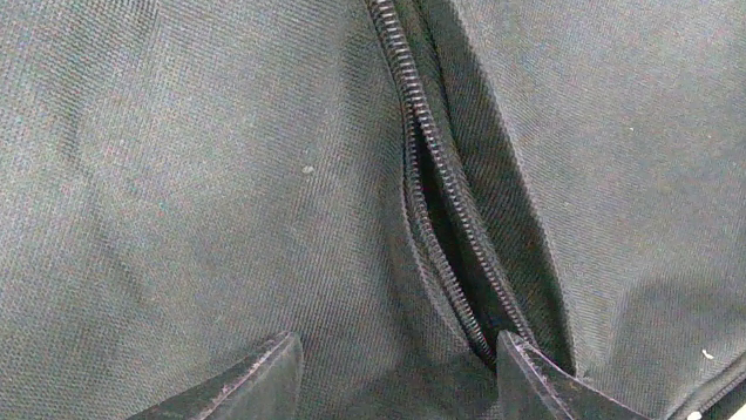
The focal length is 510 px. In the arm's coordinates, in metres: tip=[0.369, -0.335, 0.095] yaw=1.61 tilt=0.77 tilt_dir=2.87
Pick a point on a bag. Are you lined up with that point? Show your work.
Bag: pixel (374, 248)
Spot straight below the gripper: (397, 341)
Error right in the picture ≈ -0.006 m
Error up in the picture ≈ 0.027 m
Picture right, in the arm's axes = (cos(yaw), sin(yaw)) = (cos(1.61), sin(1.61)) = (-0.039, 0.999)
Picture up, in the arm's axes = (-sin(yaw), cos(yaw)) = (-0.999, -0.039)
Move = error right × picture right + error up × picture up = -0.006 × (-0.039, 0.999) + 0.027 × (-0.999, -0.039) = (-0.027, -0.007) m
New position = tip + move = (0.369, -0.335) + (-0.027, -0.007) = (0.342, -0.342) m
Length of the move = √((-0.027)² + (-0.007)²) = 0.028 m
Lined up (within 0.02 m)? 0.028 ≥ 0.02, so no
